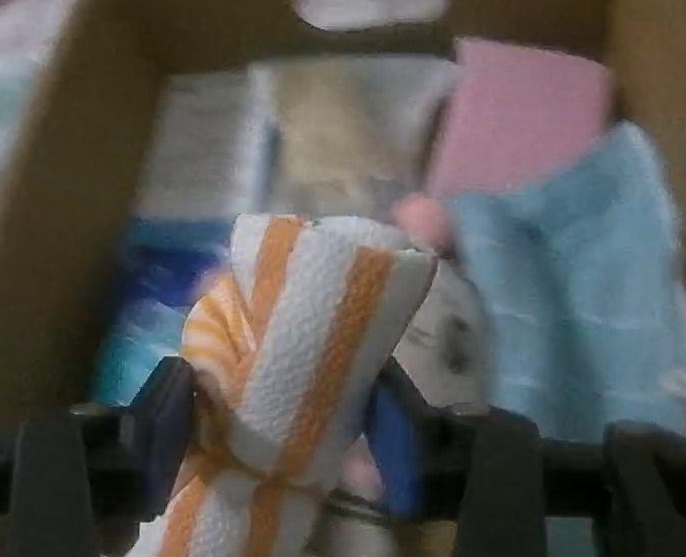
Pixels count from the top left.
camera-to-orange-and-white striped rolled towel at x=304, y=352 distance: 126 mm
camera distance difference pixel x=637, y=147 vs pixel x=625, y=469: 246 mm
pixel x=112, y=445 depth from viewpoint: 96 mm
depth to pixel x=679, y=254: 284 mm
pixel x=432, y=192 depth estimate: 352 mm
